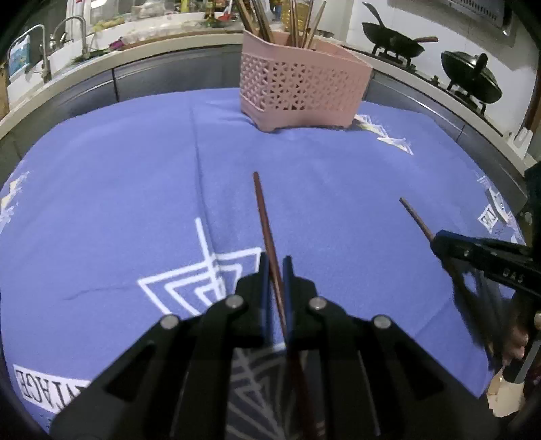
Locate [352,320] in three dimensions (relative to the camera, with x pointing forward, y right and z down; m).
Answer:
(0.073, 0.032, 0.043)

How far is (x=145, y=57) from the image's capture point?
0.384 m

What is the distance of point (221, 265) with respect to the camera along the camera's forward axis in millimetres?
124

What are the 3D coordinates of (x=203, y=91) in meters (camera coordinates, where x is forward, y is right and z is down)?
(0.326, -0.131, -0.230)

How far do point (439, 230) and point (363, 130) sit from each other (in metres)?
0.196

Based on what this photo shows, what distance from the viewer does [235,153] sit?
0.196 m

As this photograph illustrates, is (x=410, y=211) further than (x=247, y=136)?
No

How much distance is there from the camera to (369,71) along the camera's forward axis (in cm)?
21.3

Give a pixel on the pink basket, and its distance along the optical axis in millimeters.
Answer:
[301, 88], 204 millimeters

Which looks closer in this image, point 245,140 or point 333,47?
point 245,140

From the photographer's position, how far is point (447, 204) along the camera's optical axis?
0.681ft

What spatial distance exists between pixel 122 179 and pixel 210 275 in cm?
12.8

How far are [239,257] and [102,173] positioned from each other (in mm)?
168

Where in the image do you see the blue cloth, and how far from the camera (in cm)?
[118, 203], 13.8 cm

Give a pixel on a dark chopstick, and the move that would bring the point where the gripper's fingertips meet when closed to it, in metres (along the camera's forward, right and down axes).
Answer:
[265,217], offset (0.020, -0.005, -0.033)

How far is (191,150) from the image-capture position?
0.190 meters

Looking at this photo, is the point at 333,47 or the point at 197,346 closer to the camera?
the point at 197,346

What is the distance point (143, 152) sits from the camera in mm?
182

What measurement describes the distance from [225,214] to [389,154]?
23.4cm

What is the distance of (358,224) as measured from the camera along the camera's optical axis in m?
0.163
